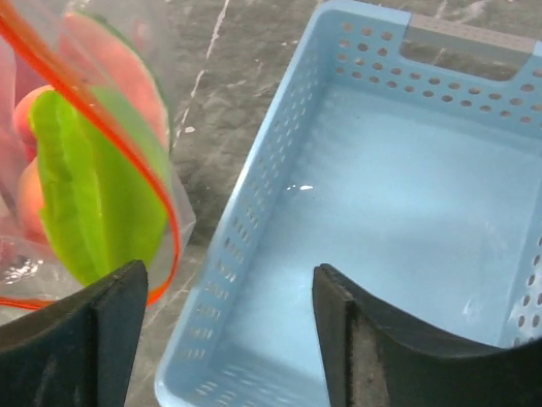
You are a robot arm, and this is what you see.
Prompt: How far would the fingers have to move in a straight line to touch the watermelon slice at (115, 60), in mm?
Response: 161 millimeters

